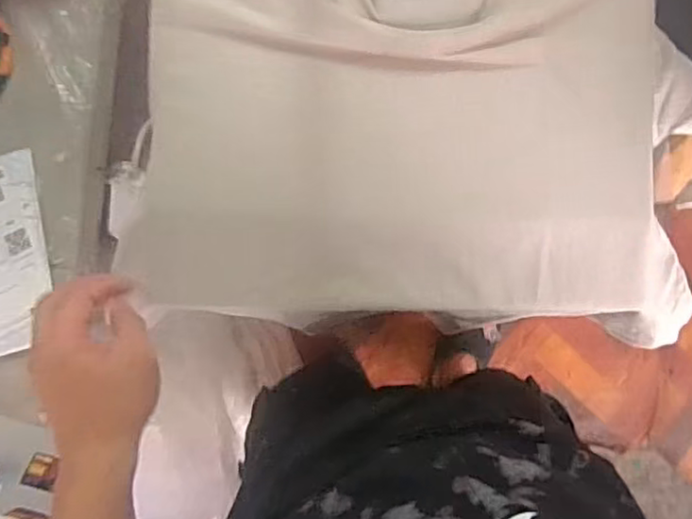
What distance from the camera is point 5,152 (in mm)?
642

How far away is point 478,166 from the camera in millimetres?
480

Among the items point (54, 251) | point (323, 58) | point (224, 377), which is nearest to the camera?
point (323, 58)

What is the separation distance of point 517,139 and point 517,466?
0.243m

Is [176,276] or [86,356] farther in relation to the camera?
[176,276]

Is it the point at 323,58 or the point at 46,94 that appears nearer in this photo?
the point at 323,58

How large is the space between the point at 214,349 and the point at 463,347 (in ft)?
1.770

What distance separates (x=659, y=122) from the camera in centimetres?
54.4

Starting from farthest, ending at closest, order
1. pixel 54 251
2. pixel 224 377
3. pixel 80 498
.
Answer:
pixel 224 377 > pixel 54 251 > pixel 80 498

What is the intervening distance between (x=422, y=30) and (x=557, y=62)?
0.371 feet

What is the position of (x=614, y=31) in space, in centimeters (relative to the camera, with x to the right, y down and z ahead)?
(21.8, -18.5, 46.1)

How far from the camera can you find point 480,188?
48.0 cm

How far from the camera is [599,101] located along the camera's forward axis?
0.468 metres

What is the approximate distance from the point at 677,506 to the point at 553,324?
485 millimetres

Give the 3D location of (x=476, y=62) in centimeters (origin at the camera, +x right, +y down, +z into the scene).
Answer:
(10.7, -16.1, 47.9)

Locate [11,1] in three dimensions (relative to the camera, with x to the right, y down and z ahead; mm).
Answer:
(-334, -263, 646)

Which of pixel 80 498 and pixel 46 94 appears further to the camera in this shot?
pixel 46 94

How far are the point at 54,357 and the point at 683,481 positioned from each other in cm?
138.8

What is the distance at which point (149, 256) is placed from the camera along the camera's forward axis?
516mm

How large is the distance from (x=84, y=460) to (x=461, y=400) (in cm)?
29.9

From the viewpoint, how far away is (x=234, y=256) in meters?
0.508

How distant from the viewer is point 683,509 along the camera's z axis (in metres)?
1.360

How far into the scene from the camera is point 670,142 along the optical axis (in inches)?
39.46
